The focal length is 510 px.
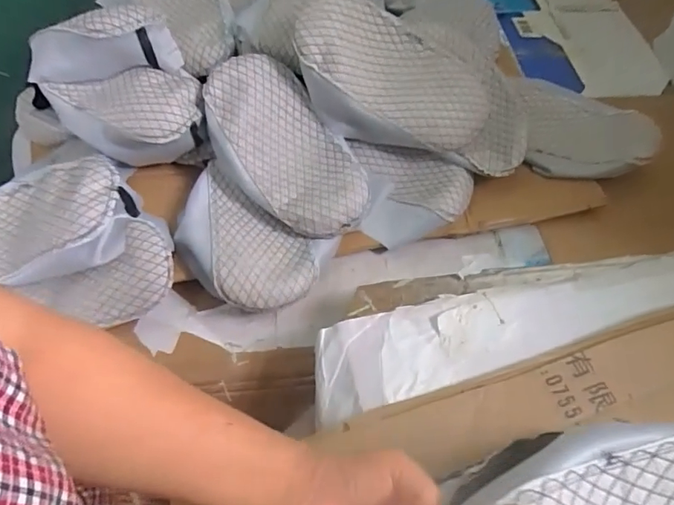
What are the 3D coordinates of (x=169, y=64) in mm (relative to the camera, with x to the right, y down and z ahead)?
(-266, -299, 804)

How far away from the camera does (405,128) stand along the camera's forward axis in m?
0.781

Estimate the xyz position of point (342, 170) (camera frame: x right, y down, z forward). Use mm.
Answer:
(8, -123, 761)

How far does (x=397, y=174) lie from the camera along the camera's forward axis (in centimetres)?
84.1

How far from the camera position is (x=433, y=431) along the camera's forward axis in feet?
1.736

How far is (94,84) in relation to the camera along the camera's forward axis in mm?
791

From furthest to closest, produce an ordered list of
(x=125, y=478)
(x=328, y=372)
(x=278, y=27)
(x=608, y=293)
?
(x=278, y=27) → (x=608, y=293) → (x=328, y=372) → (x=125, y=478)

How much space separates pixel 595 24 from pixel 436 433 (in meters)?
1.112

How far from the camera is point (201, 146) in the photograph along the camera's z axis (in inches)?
32.25

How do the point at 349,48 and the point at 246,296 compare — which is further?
the point at 349,48

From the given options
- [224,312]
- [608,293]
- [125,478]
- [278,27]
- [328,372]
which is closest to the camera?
[125,478]

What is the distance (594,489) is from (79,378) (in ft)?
1.142

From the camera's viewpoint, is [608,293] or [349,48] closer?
[608,293]

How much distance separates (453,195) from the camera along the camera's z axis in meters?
0.782

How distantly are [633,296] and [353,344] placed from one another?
0.371 metres

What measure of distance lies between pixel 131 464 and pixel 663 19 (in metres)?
1.608

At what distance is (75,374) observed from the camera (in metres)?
0.302

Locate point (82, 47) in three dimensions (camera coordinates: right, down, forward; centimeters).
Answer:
(-37.7, -30.4, 74.9)

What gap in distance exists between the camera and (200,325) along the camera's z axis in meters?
0.727

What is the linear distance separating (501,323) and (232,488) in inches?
16.37

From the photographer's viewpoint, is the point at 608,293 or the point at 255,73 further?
the point at 255,73

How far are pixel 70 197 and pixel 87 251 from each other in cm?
8.3

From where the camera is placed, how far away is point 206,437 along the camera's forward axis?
328 millimetres
